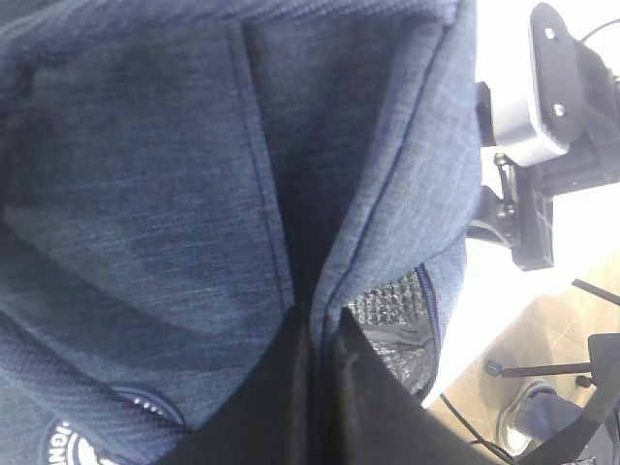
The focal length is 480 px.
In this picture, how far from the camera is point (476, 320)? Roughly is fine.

Around 0.47 m.

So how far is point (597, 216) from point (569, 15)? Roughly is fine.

Around 0.25 m.

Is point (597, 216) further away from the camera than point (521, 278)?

Yes.

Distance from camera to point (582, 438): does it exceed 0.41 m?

Yes.

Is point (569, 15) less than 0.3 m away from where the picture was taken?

No.

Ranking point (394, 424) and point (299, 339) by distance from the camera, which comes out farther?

Point (299, 339).

